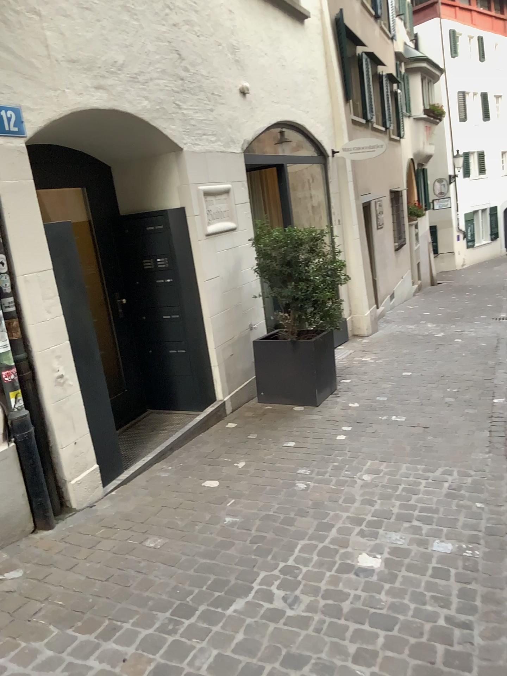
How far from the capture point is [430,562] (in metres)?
2.55

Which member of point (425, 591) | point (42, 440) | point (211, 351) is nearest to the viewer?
point (425, 591)

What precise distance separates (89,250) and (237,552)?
9.14 ft

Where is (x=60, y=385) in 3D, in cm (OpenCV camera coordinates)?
(-112, 29, 326)

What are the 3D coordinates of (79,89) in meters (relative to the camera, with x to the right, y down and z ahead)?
(-1.06, -1.49, 3.41)

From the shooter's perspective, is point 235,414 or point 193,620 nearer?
point 193,620

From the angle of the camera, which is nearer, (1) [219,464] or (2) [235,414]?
(1) [219,464]

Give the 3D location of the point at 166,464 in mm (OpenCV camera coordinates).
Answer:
(-620, 905, 3953)

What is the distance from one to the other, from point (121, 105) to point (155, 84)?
1.73 ft

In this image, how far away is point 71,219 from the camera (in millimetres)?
3627

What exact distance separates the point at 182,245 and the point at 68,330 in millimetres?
1520

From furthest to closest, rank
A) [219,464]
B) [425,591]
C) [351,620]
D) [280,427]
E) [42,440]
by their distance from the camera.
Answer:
[280,427], [219,464], [42,440], [425,591], [351,620]

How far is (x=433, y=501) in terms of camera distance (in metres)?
3.10

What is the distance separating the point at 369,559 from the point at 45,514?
1.76m

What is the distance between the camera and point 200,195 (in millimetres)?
4742

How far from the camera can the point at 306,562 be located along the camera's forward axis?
262 cm

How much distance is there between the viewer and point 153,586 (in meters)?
2.50

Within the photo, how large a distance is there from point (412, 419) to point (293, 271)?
1582 millimetres

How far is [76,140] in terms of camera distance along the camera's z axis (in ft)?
13.1

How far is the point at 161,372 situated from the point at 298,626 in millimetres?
2935

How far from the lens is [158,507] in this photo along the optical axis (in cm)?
330

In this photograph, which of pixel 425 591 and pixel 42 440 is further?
pixel 42 440

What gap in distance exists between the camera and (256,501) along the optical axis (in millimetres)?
3275
